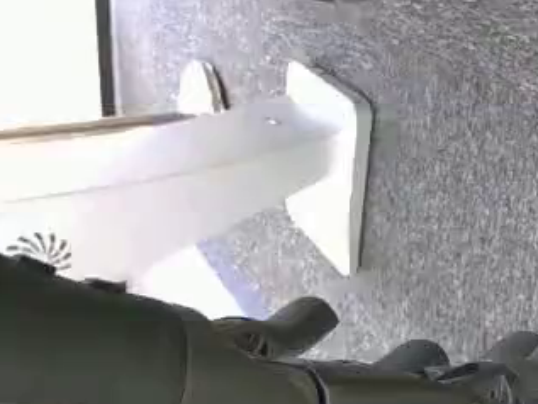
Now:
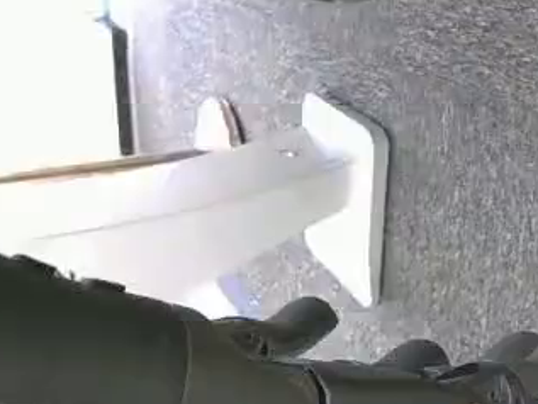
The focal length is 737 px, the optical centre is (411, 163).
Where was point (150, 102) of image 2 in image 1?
[132, 62]
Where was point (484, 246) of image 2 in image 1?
[462, 221]
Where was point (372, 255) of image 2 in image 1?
[351, 224]
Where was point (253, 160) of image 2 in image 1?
[237, 127]
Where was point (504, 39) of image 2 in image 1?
[490, 16]
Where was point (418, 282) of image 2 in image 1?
[396, 253]
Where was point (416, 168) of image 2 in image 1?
[398, 140]
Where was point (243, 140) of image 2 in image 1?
[226, 104]
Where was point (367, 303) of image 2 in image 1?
[345, 271]
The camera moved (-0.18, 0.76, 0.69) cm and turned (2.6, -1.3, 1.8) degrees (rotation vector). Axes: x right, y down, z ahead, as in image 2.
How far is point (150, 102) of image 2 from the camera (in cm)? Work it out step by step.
Same point in image 1: (132, 62)
Lens distortion: small
Without the rotation = (132, 62) rotated by (-2.6, 1.3, -1.8) degrees = (150, 105)
Shift in y = 105 - 102 = 3 px, too small to triangulate
Estimated depth ≈ 218.3 cm
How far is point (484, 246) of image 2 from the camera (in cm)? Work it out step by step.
Same point in image 1: (462, 221)
Lens distortion: small
Without the rotation = (462, 221) rotated by (-2.6, 1.3, -1.8) degrees = (481, 253)
Shift in y = 253 - 246 = 7 px, too small to triangulate
Estimated depth ≈ 85.0 cm
